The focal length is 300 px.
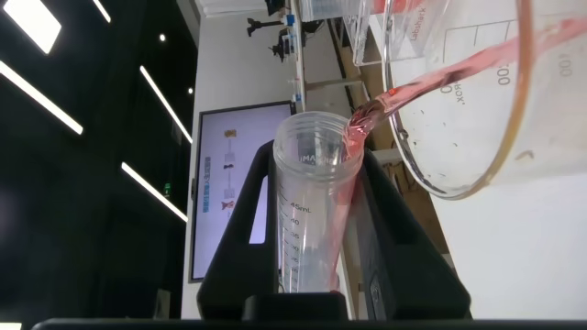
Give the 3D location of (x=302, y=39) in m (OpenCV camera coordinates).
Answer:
(0.108, -0.987, 2.344)

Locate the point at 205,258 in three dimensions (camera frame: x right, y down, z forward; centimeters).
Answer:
(-77.0, 88.3, 275.6)

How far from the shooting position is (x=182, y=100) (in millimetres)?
6376

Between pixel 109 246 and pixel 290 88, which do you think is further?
pixel 109 246

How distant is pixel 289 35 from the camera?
111.58 inches

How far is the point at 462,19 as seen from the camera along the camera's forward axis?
233 mm

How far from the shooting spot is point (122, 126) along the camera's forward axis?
4.83 metres

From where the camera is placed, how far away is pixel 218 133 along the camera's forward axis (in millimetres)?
3353

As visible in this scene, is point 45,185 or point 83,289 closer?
point 45,185

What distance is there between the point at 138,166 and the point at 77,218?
1.36 m

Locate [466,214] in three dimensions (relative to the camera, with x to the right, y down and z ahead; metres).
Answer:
(0.160, 0.045, 0.264)

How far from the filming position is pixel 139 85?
5265 millimetres

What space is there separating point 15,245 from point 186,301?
6.911ft

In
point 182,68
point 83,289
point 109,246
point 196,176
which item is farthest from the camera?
point 182,68

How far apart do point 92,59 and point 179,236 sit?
346.6 cm

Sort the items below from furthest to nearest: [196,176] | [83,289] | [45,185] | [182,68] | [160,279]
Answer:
[182,68] > [160,279] > [83,289] > [45,185] > [196,176]

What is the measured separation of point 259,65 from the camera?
422.6 centimetres

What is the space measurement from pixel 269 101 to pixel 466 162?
3.81m

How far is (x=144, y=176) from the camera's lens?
521.3cm

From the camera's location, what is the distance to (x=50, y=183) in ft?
12.10

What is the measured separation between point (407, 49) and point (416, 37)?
1.4 centimetres

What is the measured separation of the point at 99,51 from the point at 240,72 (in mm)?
2287

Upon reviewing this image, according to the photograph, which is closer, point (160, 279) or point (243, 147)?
point (243, 147)
